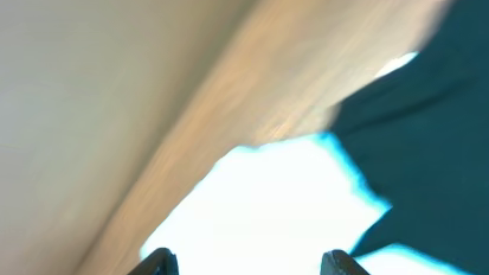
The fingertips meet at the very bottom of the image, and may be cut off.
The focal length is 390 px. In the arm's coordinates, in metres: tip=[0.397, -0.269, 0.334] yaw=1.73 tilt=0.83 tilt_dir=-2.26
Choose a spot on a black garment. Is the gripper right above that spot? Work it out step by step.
Black garment: pixel (483, 135)
Where the gripper would land: (458, 210)
Error right in the image ≈ 0.026 m
Error up in the image ≈ 0.070 m
Image right, in the arm's axes = (cos(yaw), sin(yaw)) = (cos(1.73), sin(1.73)) = (-0.159, 0.987)
Image up, in the arm's axes = (-sin(yaw), cos(yaw)) = (-0.987, -0.159)
Move = error right · image right + error up · image up = 0.026 · (-0.159, 0.987) + 0.070 · (-0.987, -0.159) = (-0.073, 0.015) m
Target = tip + move = (0.397, -0.269) + (-0.073, 0.015) = (0.324, -0.254) m
Length of the move = √((-0.073)² + 0.015²) = 0.075 m
Lined up (within 0.02 m)? 0.075 ≥ 0.02, so no
